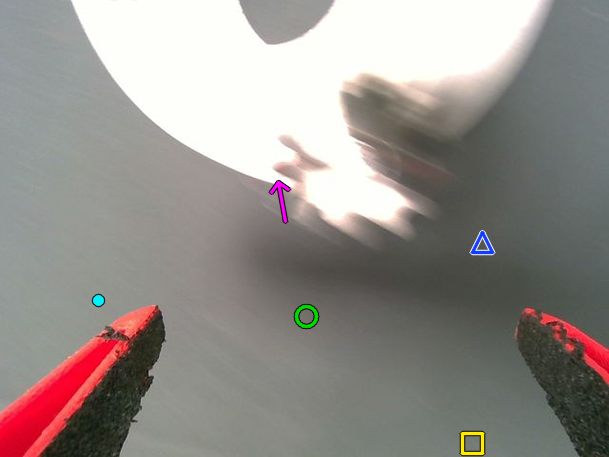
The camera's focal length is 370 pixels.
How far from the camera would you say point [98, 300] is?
177mm

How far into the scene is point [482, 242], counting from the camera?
148mm

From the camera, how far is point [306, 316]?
168mm

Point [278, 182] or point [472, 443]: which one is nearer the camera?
point [278, 182]

